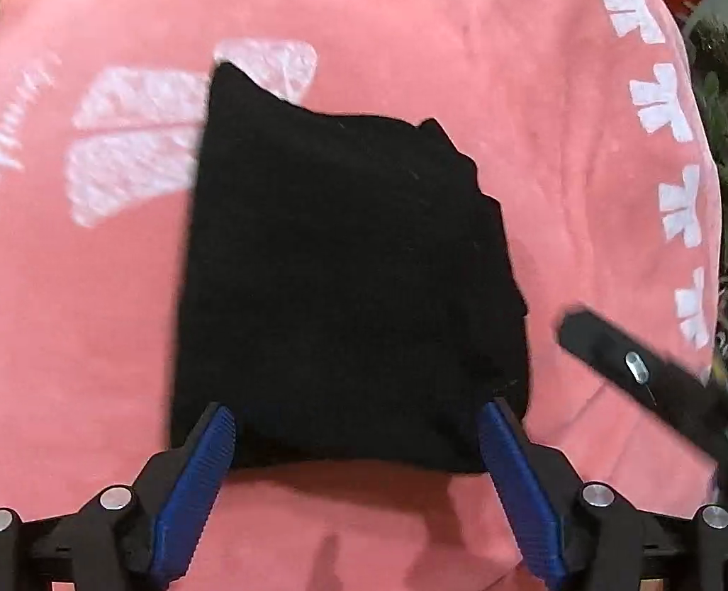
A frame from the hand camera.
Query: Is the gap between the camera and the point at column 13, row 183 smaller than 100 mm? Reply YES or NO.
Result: NO
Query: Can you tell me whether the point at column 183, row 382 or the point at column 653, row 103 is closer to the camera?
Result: the point at column 183, row 382
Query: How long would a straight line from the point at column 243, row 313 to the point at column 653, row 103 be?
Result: 590 mm
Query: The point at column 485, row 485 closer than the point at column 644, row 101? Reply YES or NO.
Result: YES
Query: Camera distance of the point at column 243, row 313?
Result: 218 mm
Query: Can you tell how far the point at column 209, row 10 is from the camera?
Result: 407 mm
